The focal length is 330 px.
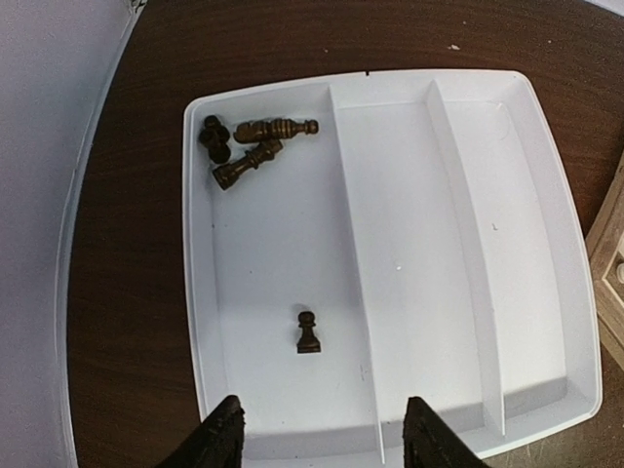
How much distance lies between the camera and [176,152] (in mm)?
254

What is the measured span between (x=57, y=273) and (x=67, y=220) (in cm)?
5.2

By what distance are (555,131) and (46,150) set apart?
1.639ft

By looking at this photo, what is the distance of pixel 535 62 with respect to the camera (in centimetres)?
25.9

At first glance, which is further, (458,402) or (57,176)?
(57,176)

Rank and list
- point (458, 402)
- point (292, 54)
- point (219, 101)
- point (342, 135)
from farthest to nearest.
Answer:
point (292, 54) → point (342, 135) → point (219, 101) → point (458, 402)

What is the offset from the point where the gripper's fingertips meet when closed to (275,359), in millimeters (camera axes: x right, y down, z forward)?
(-32, 26, 120)

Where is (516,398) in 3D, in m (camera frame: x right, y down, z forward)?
(0.145, 0.115, 0.195)

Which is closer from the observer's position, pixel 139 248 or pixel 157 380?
pixel 157 380

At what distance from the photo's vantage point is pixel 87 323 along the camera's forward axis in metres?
0.227

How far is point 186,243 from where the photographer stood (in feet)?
0.632

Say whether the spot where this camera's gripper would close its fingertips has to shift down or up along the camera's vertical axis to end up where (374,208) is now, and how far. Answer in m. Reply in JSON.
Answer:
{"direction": "up", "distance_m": 0.078}

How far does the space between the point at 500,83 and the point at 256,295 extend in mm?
253

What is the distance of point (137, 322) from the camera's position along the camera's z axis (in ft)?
0.738

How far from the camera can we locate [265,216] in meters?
0.234

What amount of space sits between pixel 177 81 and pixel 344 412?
1.050 feet

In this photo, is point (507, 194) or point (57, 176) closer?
point (507, 194)

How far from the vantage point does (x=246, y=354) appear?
214mm

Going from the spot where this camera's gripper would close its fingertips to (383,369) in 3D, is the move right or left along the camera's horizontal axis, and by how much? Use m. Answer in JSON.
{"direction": "right", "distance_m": 0.041}

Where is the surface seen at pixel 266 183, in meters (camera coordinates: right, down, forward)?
(-0.040, -0.044, 0.239)

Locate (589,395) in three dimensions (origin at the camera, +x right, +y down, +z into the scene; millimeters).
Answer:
(193, 109, 164)

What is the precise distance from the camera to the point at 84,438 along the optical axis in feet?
0.672

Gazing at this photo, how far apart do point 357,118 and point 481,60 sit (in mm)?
150

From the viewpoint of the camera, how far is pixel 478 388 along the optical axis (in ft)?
0.655

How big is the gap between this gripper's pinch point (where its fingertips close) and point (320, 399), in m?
0.124

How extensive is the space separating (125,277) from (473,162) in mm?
293

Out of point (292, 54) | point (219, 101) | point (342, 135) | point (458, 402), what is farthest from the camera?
point (292, 54)
